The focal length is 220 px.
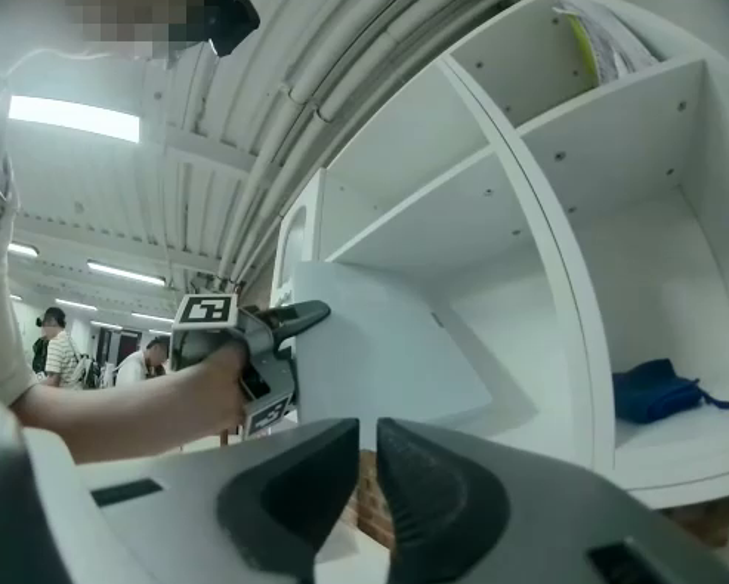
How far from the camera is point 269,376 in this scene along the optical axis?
0.647ft

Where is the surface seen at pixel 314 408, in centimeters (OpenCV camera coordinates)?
(-5.2, 12.2, 21.1)

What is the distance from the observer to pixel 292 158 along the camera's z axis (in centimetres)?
117.1

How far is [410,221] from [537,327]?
0.279m

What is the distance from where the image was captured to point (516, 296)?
36.3cm

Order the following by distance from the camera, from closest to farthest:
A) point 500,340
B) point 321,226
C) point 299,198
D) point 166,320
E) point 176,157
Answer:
point 500,340
point 321,226
point 299,198
point 176,157
point 166,320

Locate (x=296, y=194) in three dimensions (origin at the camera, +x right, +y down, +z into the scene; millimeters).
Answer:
(-460, -672, 1437)

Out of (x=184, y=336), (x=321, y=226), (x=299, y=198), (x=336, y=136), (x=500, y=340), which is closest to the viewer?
(x=184, y=336)

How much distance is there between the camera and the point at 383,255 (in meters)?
0.416

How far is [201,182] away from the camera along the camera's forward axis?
1.663 m

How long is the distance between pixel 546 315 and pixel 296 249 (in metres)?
0.617

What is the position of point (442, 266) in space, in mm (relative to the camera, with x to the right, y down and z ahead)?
(165, -54, 457)

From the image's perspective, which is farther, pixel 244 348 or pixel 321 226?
pixel 321 226

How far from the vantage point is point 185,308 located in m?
0.204

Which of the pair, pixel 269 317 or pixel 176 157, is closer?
pixel 269 317

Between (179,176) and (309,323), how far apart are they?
7.519 feet

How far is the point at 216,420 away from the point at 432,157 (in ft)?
2.199

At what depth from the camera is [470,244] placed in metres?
0.378

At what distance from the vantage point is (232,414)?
6.32 inches

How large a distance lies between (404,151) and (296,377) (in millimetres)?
568

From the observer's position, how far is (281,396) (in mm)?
188

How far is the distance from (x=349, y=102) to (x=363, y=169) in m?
0.673

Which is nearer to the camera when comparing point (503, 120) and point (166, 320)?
point (503, 120)
